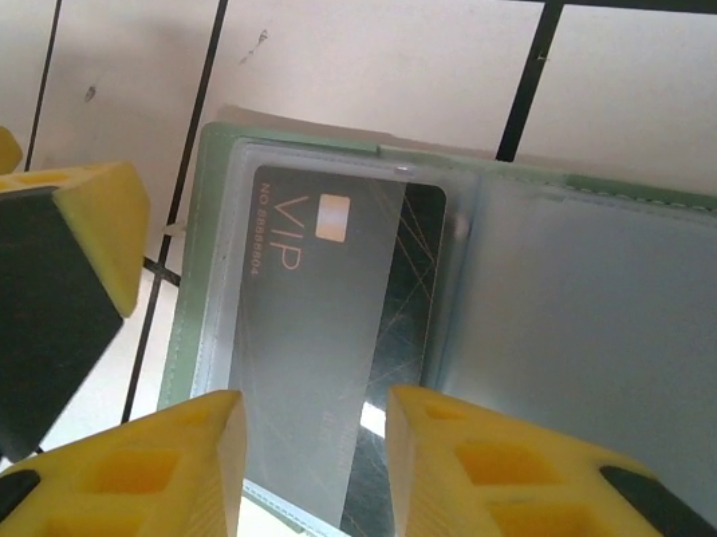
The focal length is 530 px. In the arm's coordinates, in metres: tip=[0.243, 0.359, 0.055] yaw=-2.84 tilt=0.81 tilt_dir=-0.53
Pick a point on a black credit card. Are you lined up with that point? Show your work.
Black credit card: pixel (343, 248)
Where the gripper would land if lowered vertically: (405, 381)
Offset right in the image ≈ -0.014 m
Offset up in the image ≈ 0.032 m
Image right, in the arm's axes = (cos(yaw), sin(yaw)) = (cos(-2.84), sin(-2.84)) = (-0.955, -0.297)
Image up, in the arm's axes = (-sin(yaw), cos(yaw)) = (0.297, -0.955)
Move = offset right · image right + offset up · image up = -0.014 · (-0.955, -0.297) + 0.032 · (0.297, -0.955) = (0.023, -0.026) m
Goal = tip + move = (0.243, 0.359) + (0.023, -0.026) = (0.266, 0.333) m
Length of the move = √(0.023² + (-0.026)²) = 0.035 m
Lined up (within 0.02 m)? 0.035 ≥ 0.02, so no
